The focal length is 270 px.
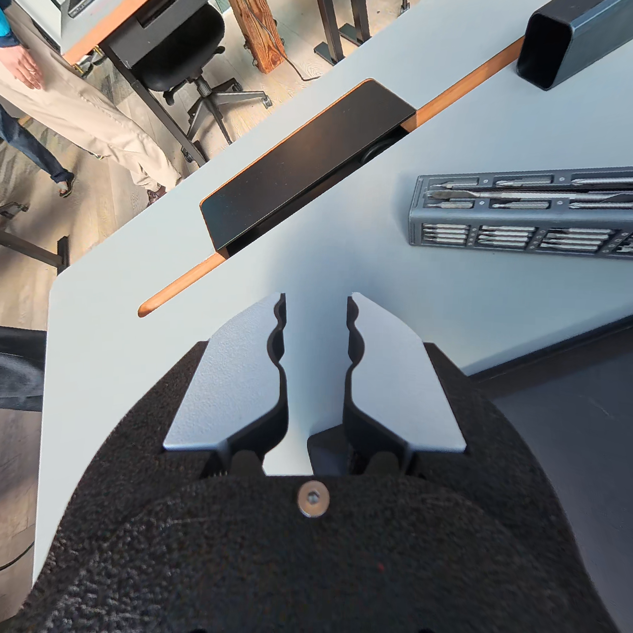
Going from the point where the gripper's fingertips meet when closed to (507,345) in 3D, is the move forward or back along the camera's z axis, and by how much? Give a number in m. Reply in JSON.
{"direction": "forward", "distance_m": 0.030}

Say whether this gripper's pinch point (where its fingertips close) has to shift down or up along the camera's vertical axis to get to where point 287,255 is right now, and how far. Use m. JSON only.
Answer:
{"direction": "up", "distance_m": 0.051}

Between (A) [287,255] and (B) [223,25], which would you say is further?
(B) [223,25]

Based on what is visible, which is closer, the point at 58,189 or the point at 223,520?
the point at 223,520

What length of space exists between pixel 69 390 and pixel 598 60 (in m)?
0.601

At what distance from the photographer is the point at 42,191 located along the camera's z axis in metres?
2.615

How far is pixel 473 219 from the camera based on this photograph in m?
0.171

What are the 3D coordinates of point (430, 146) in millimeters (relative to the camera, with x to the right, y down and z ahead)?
(106, -159, 248)

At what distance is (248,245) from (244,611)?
0.283m

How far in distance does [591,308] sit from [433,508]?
0.632 feet

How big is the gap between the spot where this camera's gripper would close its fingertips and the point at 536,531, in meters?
0.114

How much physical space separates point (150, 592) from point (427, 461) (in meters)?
0.053

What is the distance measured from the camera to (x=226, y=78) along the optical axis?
207.8 cm

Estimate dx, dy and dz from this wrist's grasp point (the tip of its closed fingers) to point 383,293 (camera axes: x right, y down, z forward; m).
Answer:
(0.055, -0.008, 0.072)

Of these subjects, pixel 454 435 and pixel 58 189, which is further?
pixel 58 189

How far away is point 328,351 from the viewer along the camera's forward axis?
8.43 inches

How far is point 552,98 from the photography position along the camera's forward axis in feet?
0.725

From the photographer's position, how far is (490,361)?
17.3 centimetres

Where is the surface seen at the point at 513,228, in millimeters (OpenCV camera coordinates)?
(124, -55, 168)

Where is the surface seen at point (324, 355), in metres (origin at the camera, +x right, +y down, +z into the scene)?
(0.007, 0.032, 0.214)

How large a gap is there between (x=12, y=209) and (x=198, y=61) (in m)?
2.888

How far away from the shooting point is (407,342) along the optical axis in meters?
0.093

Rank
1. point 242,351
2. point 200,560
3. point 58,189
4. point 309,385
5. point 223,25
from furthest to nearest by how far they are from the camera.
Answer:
1. point 58,189
2. point 223,25
3. point 309,385
4. point 242,351
5. point 200,560

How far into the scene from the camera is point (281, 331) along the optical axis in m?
0.102

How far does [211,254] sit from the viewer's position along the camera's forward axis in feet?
0.997

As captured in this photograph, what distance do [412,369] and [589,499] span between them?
13.3 cm

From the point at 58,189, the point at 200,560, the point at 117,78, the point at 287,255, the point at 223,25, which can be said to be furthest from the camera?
the point at 117,78
